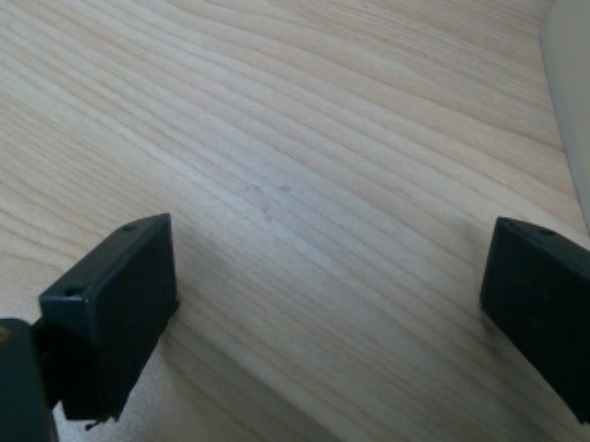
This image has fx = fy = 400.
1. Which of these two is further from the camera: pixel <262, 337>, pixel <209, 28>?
pixel <209, 28>
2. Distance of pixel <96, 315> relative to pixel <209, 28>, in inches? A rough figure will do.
5 in
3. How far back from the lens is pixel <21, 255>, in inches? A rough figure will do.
4 in
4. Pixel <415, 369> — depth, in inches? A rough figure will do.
4 in
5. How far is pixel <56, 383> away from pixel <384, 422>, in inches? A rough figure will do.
3 in
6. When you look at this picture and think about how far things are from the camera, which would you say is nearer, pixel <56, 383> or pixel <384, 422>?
pixel <56, 383>
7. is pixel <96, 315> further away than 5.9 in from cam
no
